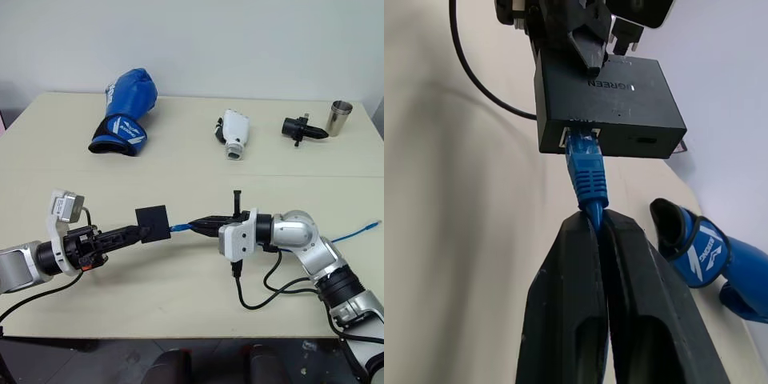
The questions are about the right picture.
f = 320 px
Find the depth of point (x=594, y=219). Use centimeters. The camera is 9.1 centimeters from point (x=594, y=219).
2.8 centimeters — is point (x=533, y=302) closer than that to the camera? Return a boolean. false
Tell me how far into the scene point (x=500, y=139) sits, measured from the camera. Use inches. Approximately 11.1 inches.
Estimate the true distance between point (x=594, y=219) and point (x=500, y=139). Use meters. My estimate is 0.213 meters.
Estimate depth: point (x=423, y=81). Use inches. 9.4 inches or so.
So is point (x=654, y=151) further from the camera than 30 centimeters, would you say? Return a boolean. false
